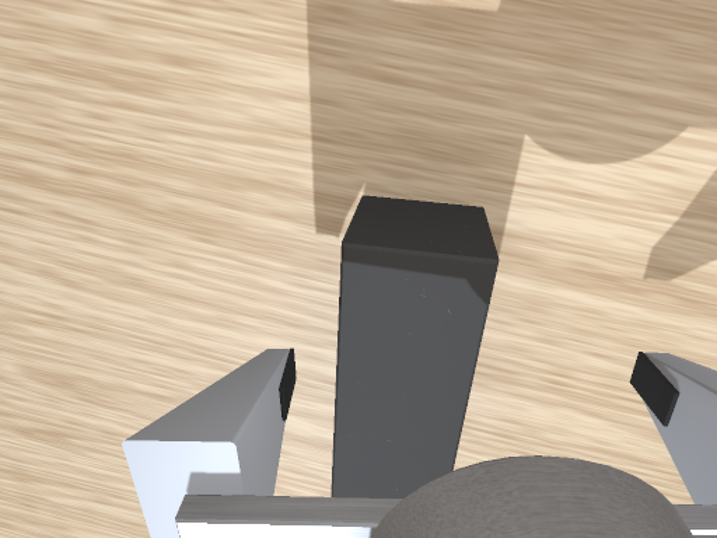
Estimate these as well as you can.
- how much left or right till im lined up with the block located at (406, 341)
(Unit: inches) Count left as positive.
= +0.7
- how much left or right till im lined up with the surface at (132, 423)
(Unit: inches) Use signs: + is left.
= +5.5
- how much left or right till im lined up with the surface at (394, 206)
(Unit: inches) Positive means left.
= +0.8
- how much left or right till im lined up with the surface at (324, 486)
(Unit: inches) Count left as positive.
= +1.9
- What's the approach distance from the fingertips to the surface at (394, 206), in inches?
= 0.9
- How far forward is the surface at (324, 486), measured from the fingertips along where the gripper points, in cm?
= 4.1
